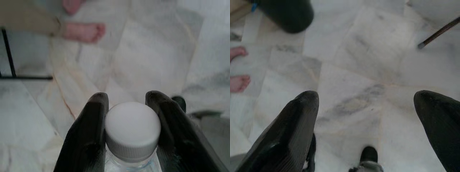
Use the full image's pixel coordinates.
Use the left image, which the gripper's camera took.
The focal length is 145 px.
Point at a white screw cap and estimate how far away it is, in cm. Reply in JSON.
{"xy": [131, 131], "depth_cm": 6.6}
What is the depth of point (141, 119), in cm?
7.1
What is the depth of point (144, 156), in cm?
6.6
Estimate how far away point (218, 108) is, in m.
0.58
